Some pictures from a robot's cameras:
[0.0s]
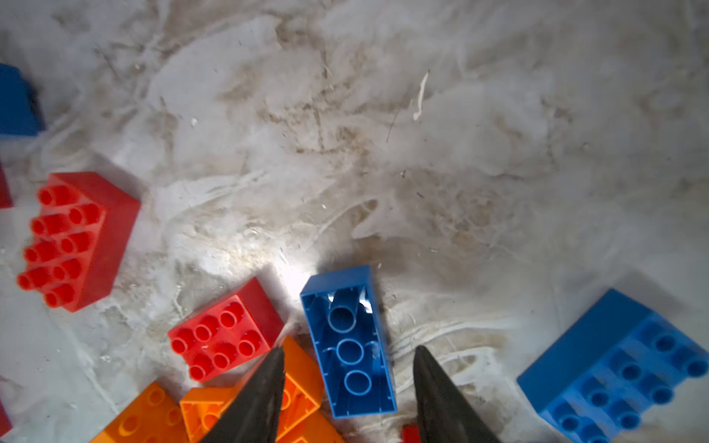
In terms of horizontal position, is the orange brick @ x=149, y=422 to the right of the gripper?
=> No
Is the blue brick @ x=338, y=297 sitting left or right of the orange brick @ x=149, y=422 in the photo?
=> right
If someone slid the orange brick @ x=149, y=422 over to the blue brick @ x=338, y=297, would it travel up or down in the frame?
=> up
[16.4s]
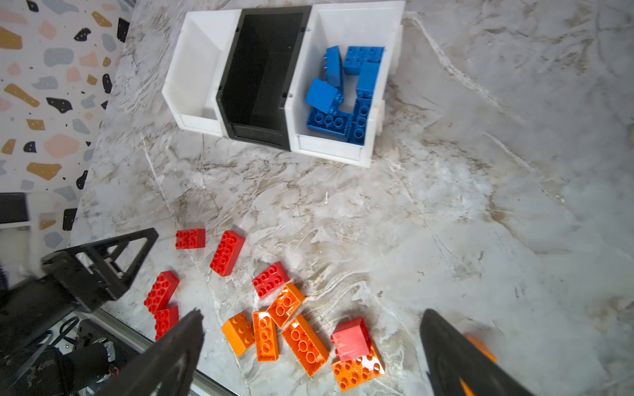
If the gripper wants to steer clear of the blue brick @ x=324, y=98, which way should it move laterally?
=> left
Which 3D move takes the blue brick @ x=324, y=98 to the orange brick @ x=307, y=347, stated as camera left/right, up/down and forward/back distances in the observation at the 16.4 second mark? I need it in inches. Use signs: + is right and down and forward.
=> [-0.9, 12.4, -0.1]
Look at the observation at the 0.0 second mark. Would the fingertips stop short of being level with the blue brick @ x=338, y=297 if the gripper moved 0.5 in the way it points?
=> Yes
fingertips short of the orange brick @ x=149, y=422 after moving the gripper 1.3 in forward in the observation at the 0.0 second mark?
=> No
